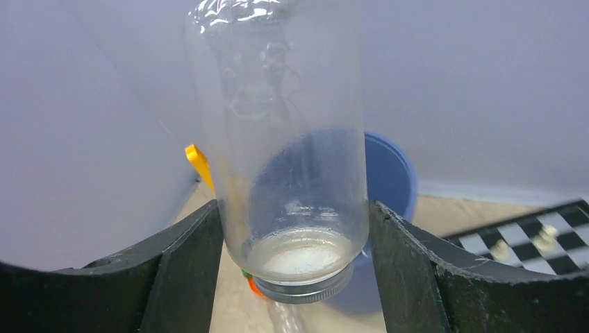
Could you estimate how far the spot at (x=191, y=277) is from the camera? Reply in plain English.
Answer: I'd estimate 97mm.
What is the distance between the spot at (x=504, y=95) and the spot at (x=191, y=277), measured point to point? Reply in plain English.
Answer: Close to 536mm.
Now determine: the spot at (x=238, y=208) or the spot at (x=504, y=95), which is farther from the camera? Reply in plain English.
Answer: It would be the spot at (x=504, y=95).
